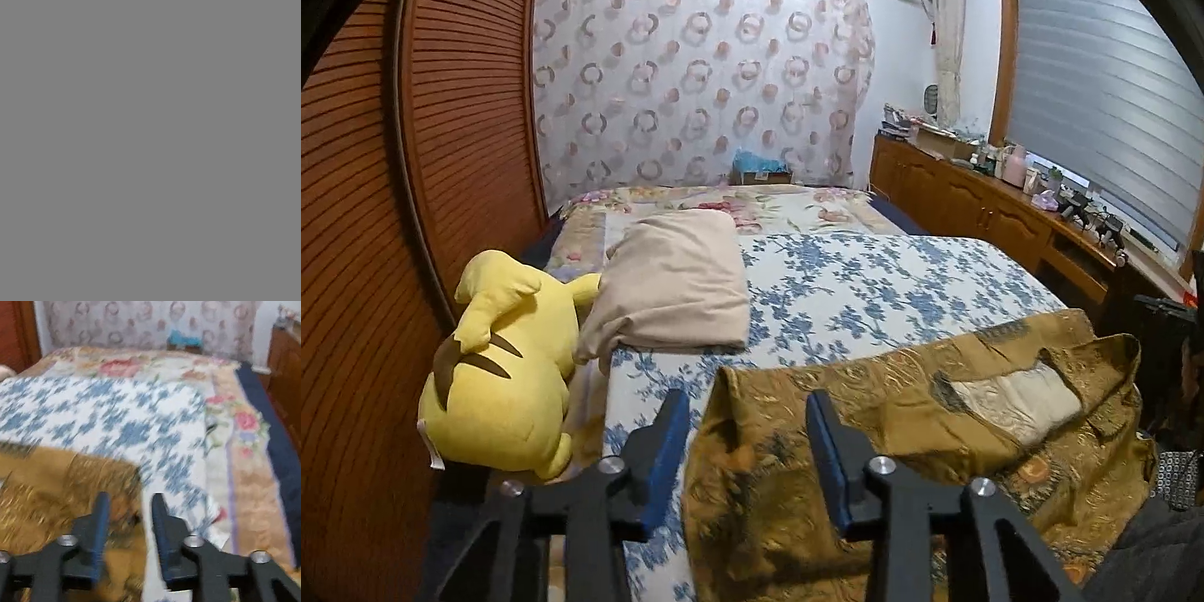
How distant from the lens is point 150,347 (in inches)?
82.64

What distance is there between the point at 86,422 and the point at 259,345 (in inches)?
86.36

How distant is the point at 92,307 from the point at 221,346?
1356 mm

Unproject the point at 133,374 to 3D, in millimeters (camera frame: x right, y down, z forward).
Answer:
(-93, -430, 1191)

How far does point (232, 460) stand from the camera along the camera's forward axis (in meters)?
0.68

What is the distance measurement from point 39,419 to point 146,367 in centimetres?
102.1

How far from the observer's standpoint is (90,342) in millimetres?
2113

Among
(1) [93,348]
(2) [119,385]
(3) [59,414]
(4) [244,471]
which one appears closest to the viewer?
(3) [59,414]

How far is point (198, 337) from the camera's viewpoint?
194.1cm

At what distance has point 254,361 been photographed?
6.505 ft

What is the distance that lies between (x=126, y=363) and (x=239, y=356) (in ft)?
4.24

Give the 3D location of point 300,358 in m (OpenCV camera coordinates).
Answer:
(1.147, -0.671, 1.287)

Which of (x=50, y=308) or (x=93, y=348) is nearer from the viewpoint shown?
(x=93, y=348)

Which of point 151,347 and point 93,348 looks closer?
point 93,348

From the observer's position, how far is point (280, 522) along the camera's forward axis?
0.50 metres

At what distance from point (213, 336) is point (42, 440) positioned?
6.808ft

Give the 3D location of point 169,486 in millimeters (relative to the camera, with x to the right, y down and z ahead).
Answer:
(23, 41, 264)

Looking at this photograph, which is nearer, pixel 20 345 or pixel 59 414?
pixel 59 414

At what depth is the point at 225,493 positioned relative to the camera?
1.896 feet

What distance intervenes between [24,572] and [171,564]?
0.05m

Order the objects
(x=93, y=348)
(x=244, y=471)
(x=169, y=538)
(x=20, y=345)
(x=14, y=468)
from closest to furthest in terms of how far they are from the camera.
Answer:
(x=169, y=538) → (x=14, y=468) → (x=244, y=471) → (x=20, y=345) → (x=93, y=348)

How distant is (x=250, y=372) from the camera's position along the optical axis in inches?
50.31

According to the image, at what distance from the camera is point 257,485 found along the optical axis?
0.60 meters
